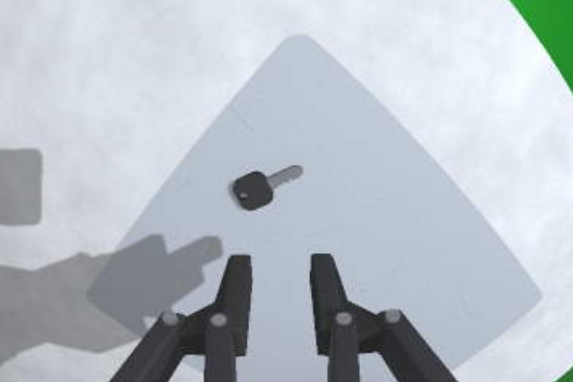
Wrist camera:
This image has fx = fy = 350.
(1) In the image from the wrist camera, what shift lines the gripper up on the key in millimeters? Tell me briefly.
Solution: I'd say 9 millimetres left and 8 millimetres up.
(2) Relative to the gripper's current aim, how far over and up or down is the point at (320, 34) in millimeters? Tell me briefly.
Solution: It needs 18 millimetres right and 81 millimetres up.
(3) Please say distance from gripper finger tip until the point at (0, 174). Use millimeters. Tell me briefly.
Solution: About 193 millimetres straight-line.
